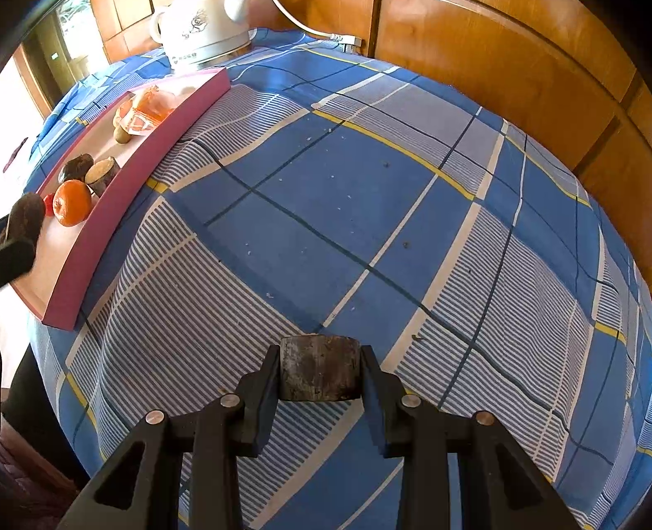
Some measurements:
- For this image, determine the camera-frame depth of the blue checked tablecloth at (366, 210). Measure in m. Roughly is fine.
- Estimated at 0.16 m.
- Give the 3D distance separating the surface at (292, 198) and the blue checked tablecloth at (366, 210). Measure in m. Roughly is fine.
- About 0.05 m.
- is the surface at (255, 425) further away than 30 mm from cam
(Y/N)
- Y
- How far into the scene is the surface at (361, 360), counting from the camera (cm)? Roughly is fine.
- Somewhere near 10 cm.
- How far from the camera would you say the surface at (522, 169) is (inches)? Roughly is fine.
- Looks like 8 in.
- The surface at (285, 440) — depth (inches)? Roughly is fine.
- 4 in or so.
